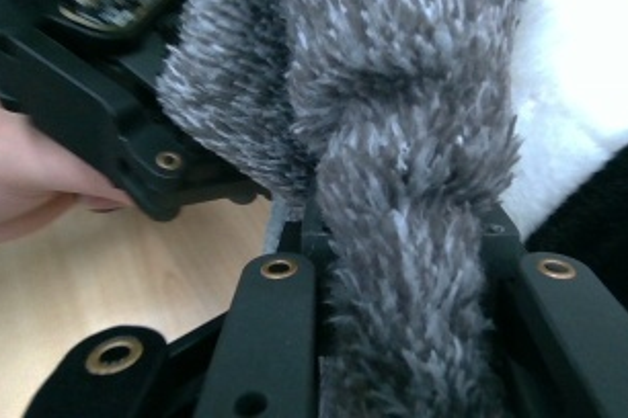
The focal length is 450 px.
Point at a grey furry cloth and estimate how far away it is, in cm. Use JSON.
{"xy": [335, 82], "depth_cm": 7.4}
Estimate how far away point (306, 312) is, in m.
0.063
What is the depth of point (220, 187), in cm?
10.3
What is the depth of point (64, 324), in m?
0.221
